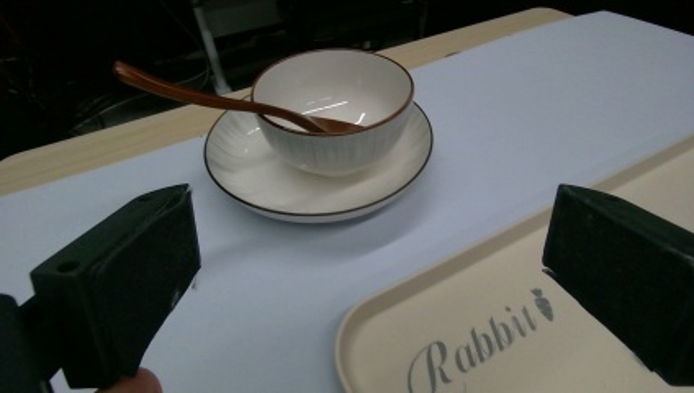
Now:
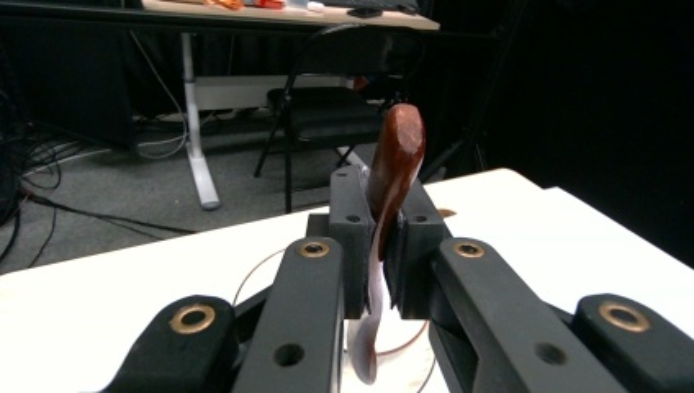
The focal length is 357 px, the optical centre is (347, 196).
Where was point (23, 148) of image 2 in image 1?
[67, 103]
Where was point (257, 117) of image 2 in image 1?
[278, 40]
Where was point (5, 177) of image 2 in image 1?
[56, 130]
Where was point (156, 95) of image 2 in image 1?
[173, 33]
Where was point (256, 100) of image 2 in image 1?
[269, 16]
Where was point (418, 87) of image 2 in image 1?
out of view
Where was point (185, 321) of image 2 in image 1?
on the gripper
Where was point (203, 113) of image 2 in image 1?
[220, 42]
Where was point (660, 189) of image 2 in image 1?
out of view
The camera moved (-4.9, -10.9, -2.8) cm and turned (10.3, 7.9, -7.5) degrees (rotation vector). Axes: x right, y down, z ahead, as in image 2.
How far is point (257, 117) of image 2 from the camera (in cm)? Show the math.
In image 1: (278, 40)
Lens distortion: small
Corrected for the turn = (278, 40) rotated by (-10.3, -7.9, 7.5) degrees = (248, 97)
Disparity in y = 97 - 117 = -20 px
Pixels from centre = 97 - 196 = -99 px
Depth = (focal length × move down - pixels from centre × move ahead) / disparity = (357 × (-10.9) - (-99) × (-2.8)) / (-20) = (-3891.3 - 277.2) / (-20) = -4168.5 / (-20) = 208.4 cm
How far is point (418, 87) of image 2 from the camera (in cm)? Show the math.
In image 1: out of view, so can't triangulate
Estimated depth ≈ 155.2 cm
